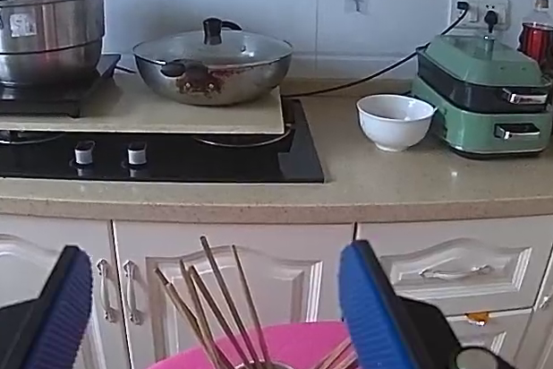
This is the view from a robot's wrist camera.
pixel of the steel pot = (38,33)
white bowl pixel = (394,123)
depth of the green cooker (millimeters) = 933
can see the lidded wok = Yes
